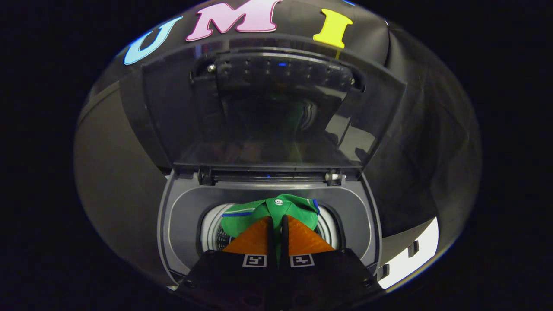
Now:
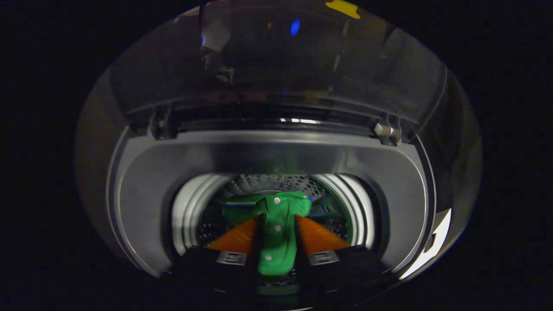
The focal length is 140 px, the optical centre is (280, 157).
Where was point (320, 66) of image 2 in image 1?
[297, 145]
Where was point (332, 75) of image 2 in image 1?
[305, 149]
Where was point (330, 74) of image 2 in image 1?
[304, 149]
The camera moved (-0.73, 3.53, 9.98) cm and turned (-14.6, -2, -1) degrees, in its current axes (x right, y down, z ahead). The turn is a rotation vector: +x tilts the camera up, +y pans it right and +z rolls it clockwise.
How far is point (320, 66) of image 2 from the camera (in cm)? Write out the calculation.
Match in image 1: (297, 145)
Lens distortion: too large to triangulate
Depth ≈ 11.6 cm
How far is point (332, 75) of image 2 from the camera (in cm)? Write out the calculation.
Match in image 1: (305, 149)
Lens distortion: too large to triangulate
Depth ≈ 12.6 cm
